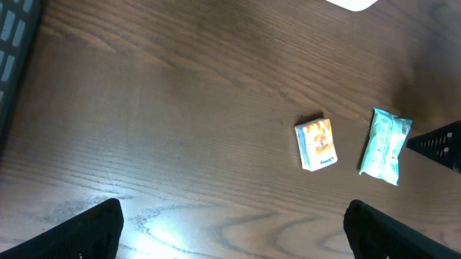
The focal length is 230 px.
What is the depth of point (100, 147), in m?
0.299
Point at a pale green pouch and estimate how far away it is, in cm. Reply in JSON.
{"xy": [391, 126], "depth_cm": 43.5}
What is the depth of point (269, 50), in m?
0.365
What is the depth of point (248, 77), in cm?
35.6
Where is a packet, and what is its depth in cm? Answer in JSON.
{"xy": [314, 134], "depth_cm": 36.2}
